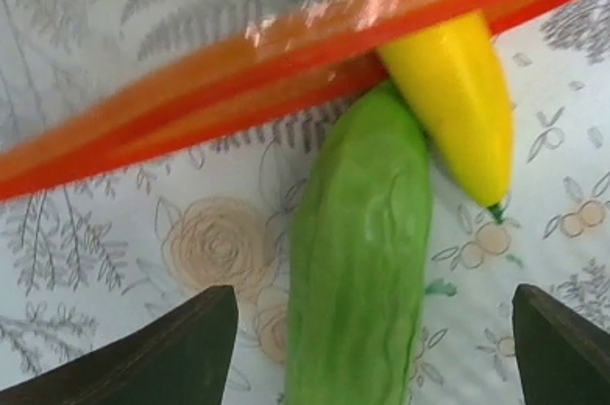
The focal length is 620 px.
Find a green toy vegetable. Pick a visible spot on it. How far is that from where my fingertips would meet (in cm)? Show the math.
Where the fingertips would meet: at (372, 299), depth ≈ 14.9 cm
Green toy vegetable: at (362, 217), depth ≈ 18.2 cm
Forward = object depth - fingertip depth = 18.2 - 14.9 = 3.3 cm
Right of the fingertips ≈ -0.3 cm
Down from the fingertips ≈ -2.0 cm
Total distance = √(forward² + right² + down²) = √(3.3² + (-0.3)² + (-2.0)²) = 3.9 cm
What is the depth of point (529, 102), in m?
0.213
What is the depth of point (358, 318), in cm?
18.4
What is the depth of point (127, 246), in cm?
22.2
